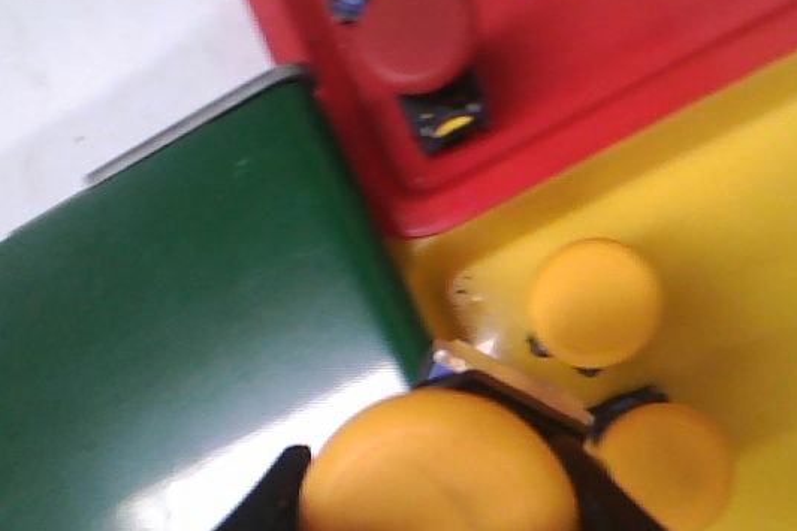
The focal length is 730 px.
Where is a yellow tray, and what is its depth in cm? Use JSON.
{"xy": [763, 196], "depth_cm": 28.5}
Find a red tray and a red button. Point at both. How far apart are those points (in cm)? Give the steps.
Red tray: pixel (586, 57), depth ≈ 29.6 cm
Red button: pixel (417, 39), depth ≈ 22.7 cm
Gap in the image plane ≈ 6.9 cm
Depth gap = 29.6 - 22.7 = 6.9 cm
Distance = sqrt(gap in the image plane^2 + depth gap^2) = sqrt(6.9^2 + 6.9^2) = 9.8 cm
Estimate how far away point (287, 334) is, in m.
0.23
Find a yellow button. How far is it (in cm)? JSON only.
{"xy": [440, 513], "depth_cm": 9.2}
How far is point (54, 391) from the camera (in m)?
0.24
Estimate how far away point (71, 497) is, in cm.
24.0
